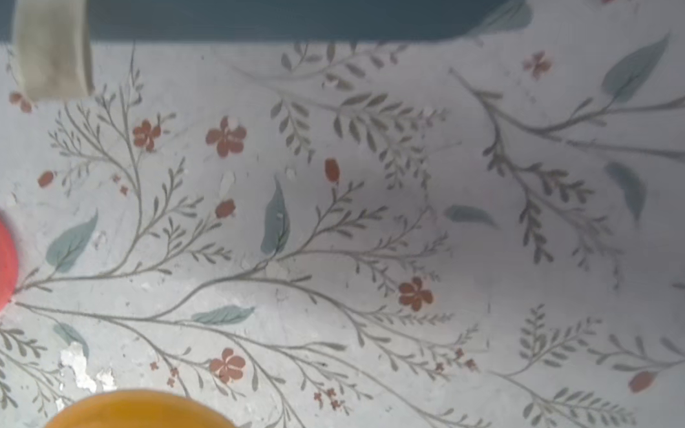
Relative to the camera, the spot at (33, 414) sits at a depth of 17 cm.
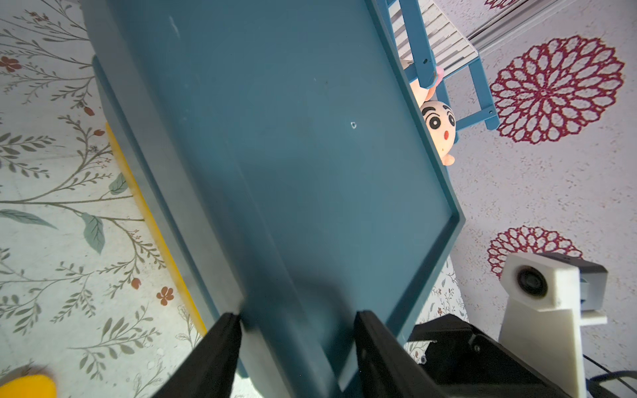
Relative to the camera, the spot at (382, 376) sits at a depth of 7 cm.
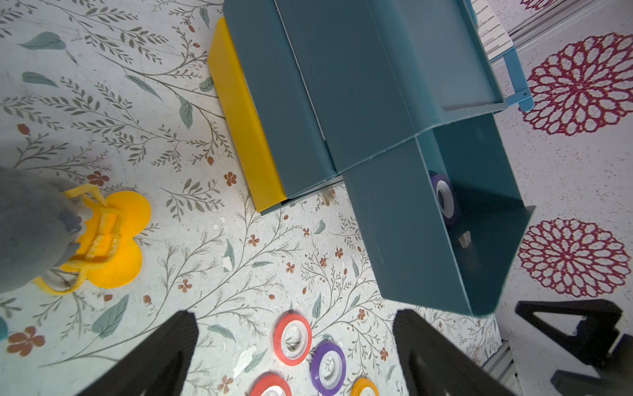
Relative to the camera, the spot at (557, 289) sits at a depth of 55 cm.
